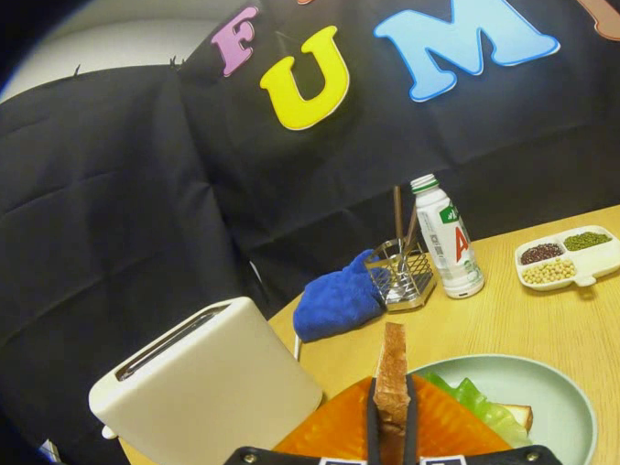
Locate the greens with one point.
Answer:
[480, 405]

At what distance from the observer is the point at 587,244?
0.30 metres

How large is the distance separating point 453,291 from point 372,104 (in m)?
0.53

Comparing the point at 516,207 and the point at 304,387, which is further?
the point at 516,207

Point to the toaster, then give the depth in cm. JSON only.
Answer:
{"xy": [208, 393], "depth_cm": 20.6}

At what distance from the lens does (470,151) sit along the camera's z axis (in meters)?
0.54

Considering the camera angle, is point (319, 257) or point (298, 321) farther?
point (319, 257)

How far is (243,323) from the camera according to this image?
10.32 inches

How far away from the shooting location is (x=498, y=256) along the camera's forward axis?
1.541 feet

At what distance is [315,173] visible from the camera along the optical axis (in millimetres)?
824

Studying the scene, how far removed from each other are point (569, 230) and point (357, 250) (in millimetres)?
545

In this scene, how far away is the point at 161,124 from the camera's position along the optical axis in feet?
3.63

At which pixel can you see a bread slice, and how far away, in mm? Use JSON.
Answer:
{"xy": [394, 372], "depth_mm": 123}

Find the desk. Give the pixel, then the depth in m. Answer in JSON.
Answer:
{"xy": [614, 331], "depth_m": 0.151}

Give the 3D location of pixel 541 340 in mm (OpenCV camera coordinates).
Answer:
(222, 122, 211)

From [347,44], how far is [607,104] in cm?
63.0

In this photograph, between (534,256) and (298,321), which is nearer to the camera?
(534,256)

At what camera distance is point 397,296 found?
450 mm

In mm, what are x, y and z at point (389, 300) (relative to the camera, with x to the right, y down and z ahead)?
(126, 126, 459)

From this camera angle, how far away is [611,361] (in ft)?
0.42

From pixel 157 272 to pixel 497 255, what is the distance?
1.04 metres

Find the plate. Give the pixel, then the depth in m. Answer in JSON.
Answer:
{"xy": [564, 405], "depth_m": 0.113}
